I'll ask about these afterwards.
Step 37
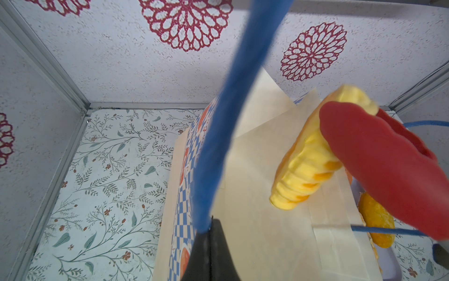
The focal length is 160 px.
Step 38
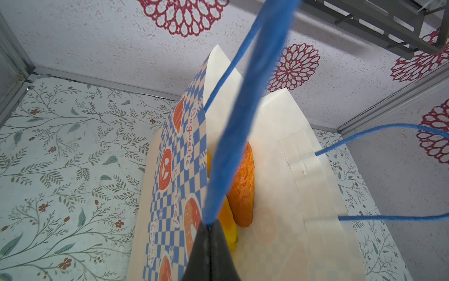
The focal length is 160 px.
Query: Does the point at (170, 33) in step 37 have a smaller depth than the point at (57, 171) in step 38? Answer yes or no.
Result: No
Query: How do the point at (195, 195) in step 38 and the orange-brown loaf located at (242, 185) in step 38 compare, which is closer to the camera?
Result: The point at (195, 195) in step 38
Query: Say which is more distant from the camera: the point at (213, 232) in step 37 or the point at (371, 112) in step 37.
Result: The point at (371, 112) in step 37
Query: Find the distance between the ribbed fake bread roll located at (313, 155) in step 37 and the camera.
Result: 5.8 in
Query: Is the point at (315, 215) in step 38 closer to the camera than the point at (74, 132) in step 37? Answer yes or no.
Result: Yes
